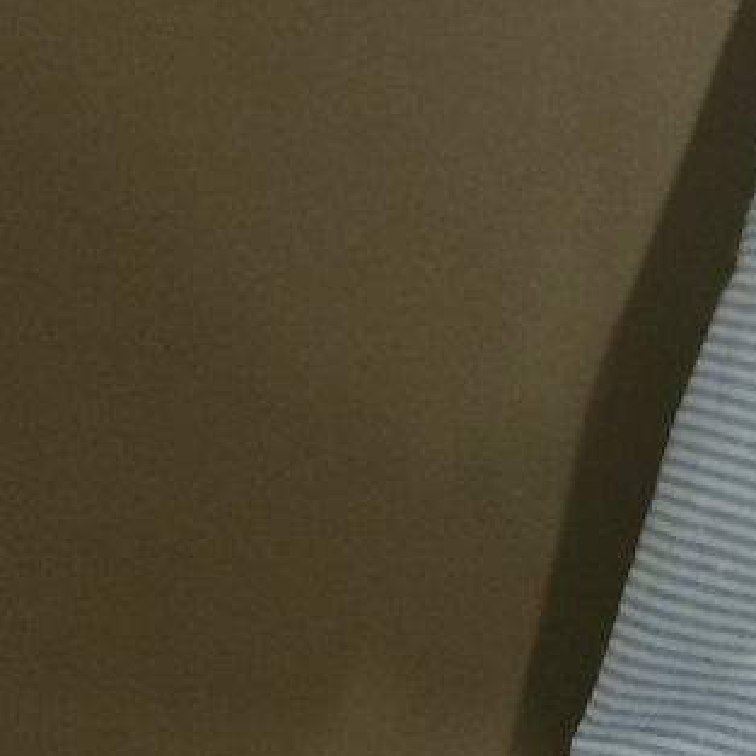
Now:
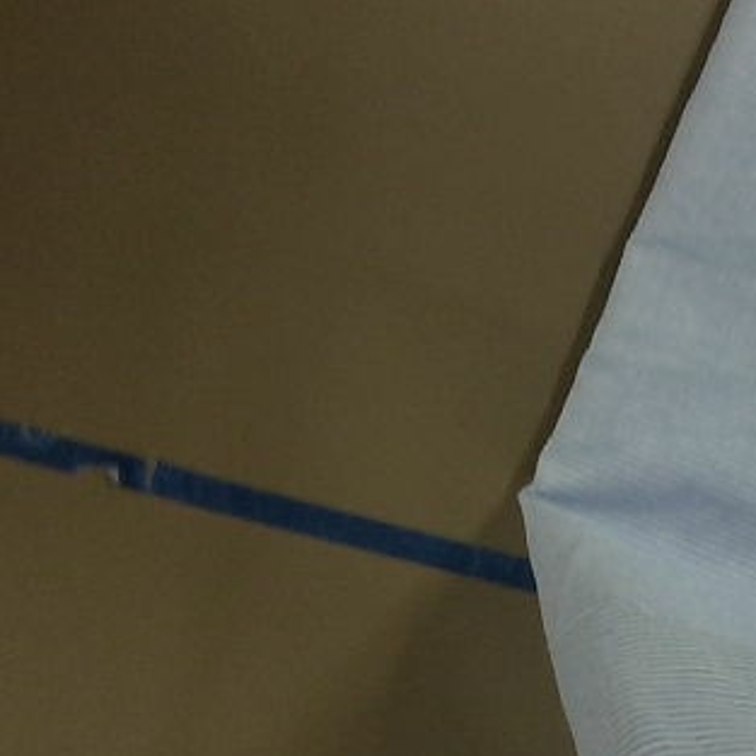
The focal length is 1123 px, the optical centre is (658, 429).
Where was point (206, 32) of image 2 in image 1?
out of view
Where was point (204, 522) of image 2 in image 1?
out of view
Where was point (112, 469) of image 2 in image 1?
out of view
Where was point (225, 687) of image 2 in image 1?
out of view
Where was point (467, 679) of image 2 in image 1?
out of view
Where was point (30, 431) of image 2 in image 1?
out of view
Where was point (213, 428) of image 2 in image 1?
out of view
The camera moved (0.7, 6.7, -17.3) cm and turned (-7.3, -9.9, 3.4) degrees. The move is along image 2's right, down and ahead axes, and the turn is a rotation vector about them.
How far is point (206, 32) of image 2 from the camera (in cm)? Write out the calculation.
Same point in image 1: out of view, so can't triangulate
Depth by eye ≈ 31.5 cm
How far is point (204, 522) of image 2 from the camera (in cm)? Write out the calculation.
Same point in image 1: out of view, so can't triangulate
Depth by eye ≈ 33.4 cm
